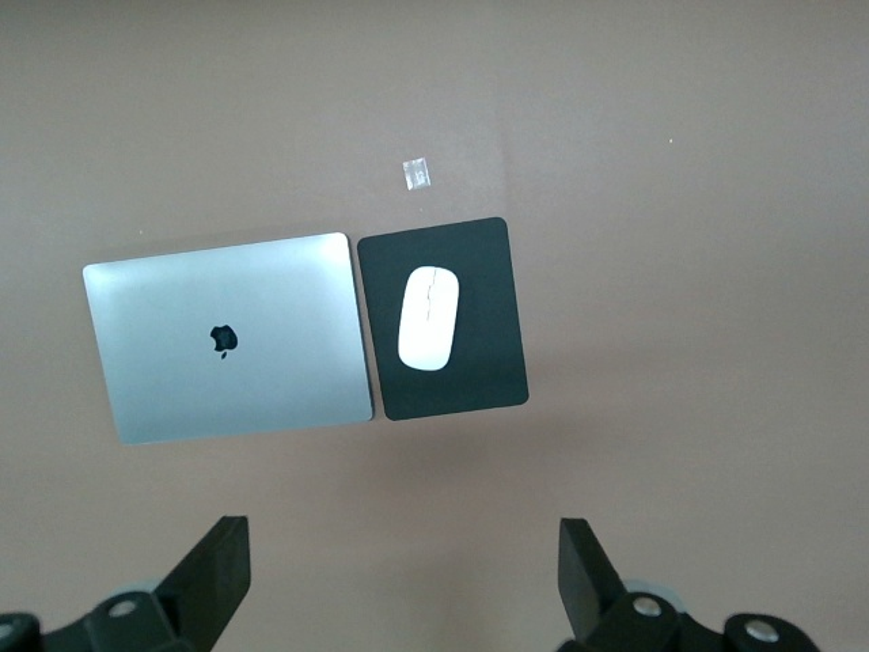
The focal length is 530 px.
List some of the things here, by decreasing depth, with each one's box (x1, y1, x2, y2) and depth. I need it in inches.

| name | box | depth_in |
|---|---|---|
| silver laptop | [83, 234, 372, 444] | 23.0 |
| black mouse pad | [357, 217, 528, 420] | 23.0 |
| white computer mouse | [398, 266, 459, 371] | 22.3 |
| clear plastic piece | [403, 158, 430, 190] | 21.9 |

